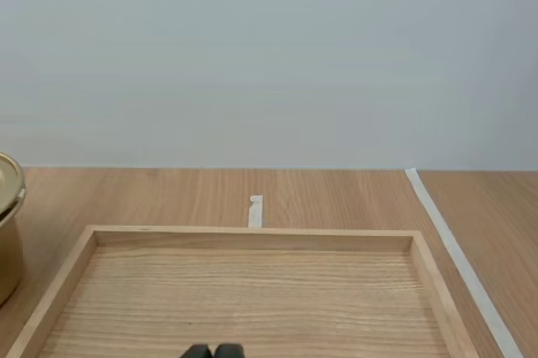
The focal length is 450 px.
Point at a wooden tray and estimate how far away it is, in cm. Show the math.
Location: (346, 320)
Endpoints: (24, 328), (468, 337)
Apparent size = sqrt((468 - 24)^2 + (337 - 328)^2) = 444 px
Physical size ≈ 25.9 cm
Distance = focal length * physical size / apparent size = 450 * 25.9 / 444 = 26.2 cm
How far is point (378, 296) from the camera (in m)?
0.31
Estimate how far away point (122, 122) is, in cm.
45.1
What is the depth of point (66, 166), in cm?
48.3
